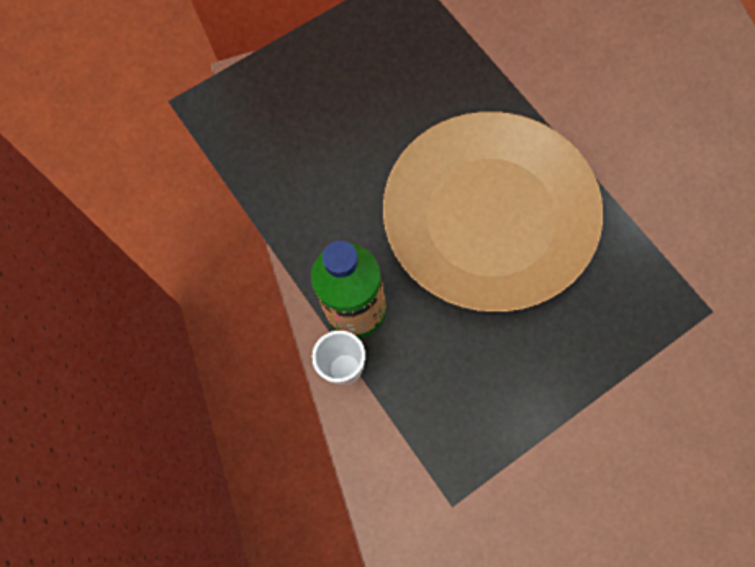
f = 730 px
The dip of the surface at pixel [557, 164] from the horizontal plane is 25 degrees.
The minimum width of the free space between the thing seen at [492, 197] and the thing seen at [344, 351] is 93 mm.
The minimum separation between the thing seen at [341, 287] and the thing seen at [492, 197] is 31 mm.
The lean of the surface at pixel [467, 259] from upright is 90 degrees.
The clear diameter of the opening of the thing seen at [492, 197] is 235 mm.
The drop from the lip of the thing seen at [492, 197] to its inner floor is 22 mm.
